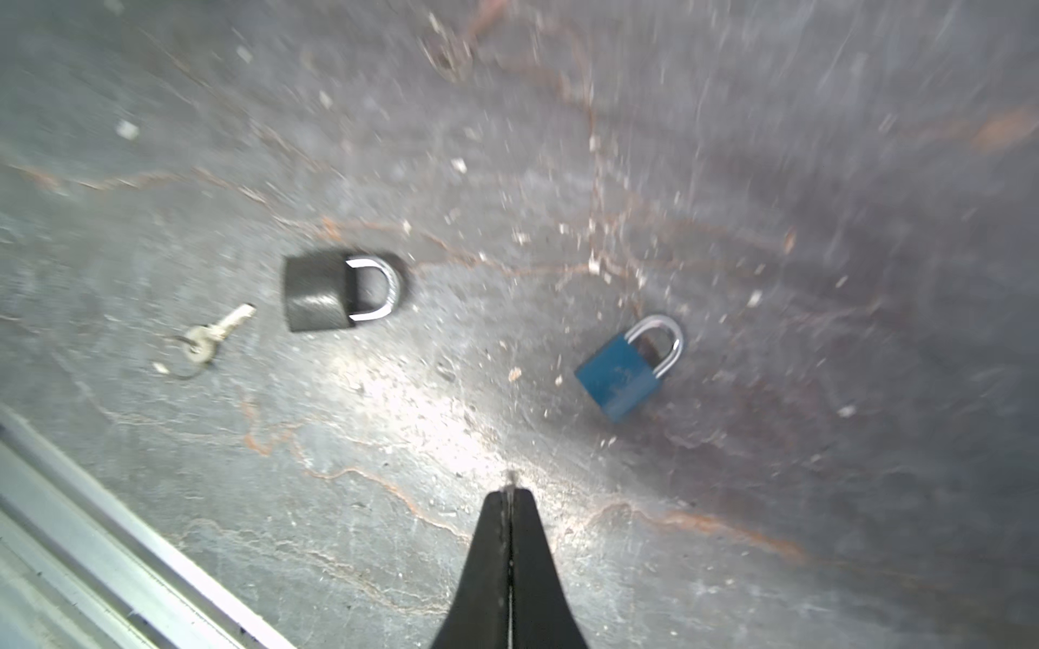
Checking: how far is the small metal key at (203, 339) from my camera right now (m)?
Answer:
0.177m.
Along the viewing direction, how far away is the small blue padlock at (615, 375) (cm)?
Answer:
The small blue padlock at (615, 375) sits about 14.2cm away.
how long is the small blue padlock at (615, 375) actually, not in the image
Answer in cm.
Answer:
4.3cm, roughly.
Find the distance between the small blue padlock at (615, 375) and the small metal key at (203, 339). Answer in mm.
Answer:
194mm
